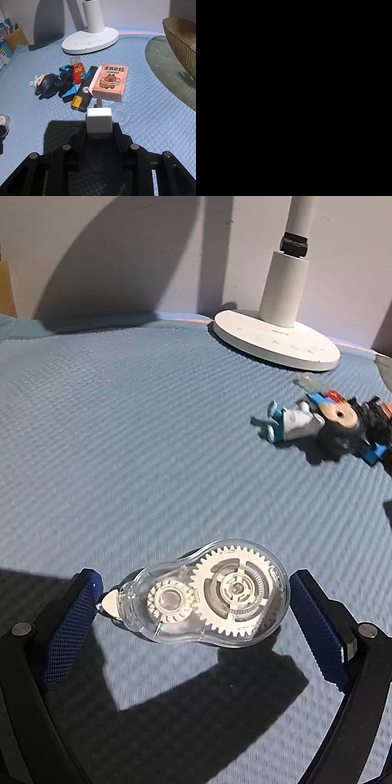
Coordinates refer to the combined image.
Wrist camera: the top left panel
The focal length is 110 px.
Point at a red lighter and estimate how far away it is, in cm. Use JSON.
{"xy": [78, 71], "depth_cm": 18.3}
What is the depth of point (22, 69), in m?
0.267
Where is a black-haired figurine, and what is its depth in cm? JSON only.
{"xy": [47, 85], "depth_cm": 15.1}
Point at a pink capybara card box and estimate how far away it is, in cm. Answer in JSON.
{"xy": [110, 82], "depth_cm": 14.3}
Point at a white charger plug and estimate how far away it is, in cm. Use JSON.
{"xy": [99, 123], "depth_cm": 10.8}
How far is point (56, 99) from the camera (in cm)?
16.9
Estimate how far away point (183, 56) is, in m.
0.104
